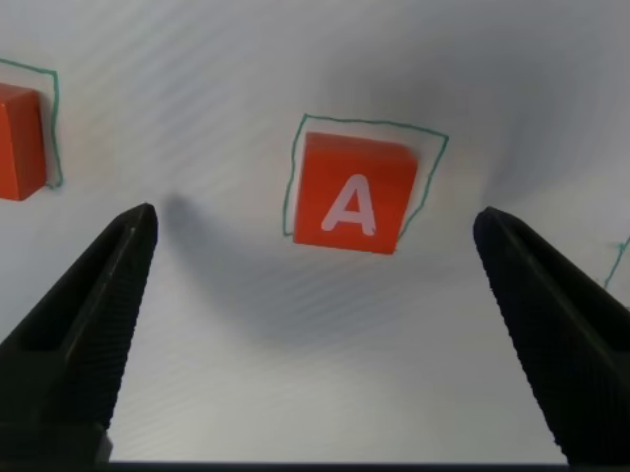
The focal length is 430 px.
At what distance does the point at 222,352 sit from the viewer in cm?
16.1

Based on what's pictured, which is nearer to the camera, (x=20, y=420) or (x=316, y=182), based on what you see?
(x=20, y=420)

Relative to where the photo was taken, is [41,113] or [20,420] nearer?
[20,420]

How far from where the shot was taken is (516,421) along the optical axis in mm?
183

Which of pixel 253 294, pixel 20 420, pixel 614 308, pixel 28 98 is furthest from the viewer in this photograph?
pixel 253 294

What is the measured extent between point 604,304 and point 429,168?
0.185 ft

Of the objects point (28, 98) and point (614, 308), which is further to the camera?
point (28, 98)

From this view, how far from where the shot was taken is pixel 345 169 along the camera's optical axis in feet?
0.368

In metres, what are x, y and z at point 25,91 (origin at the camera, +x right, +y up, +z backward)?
(-0.080, 0.040, -0.109)

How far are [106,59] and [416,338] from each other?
137 millimetres

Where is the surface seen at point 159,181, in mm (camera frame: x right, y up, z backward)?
(-48, 17, -127)

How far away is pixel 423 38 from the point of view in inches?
4.35

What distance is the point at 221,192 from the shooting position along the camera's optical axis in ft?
0.425

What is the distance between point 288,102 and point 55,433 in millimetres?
93

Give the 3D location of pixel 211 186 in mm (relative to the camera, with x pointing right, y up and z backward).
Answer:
(-32, 15, -129)

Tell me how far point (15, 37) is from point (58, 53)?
0.038ft

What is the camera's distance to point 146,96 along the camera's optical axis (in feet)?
0.377

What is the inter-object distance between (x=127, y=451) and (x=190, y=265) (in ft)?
0.367

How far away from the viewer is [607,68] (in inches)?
4.56

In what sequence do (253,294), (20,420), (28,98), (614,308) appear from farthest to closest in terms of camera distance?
(253,294)
(28,98)
(614,308)
(20,420)

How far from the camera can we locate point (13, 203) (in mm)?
129

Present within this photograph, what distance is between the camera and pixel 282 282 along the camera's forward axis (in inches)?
5.77

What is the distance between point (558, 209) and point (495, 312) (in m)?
0.042
